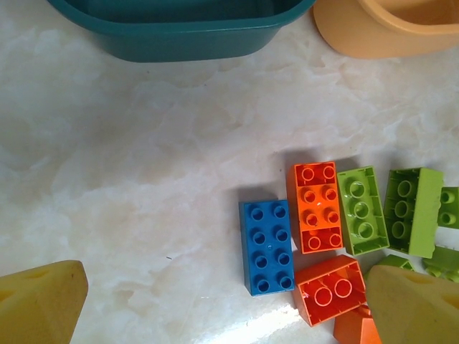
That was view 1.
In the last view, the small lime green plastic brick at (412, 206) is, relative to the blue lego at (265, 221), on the right.
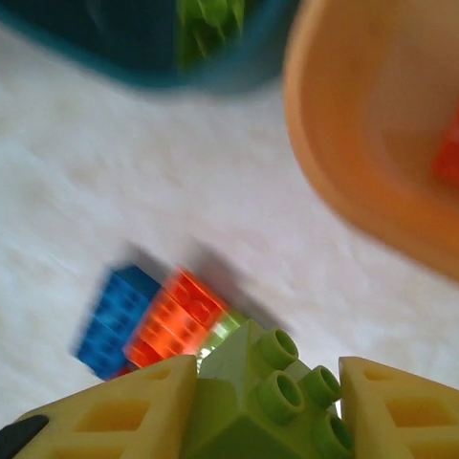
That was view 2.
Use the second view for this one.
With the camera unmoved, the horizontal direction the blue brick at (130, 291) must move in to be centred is right.
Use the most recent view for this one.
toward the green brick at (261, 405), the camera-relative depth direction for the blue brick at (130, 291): closer
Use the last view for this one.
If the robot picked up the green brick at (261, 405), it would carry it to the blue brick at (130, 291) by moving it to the left in the frame.
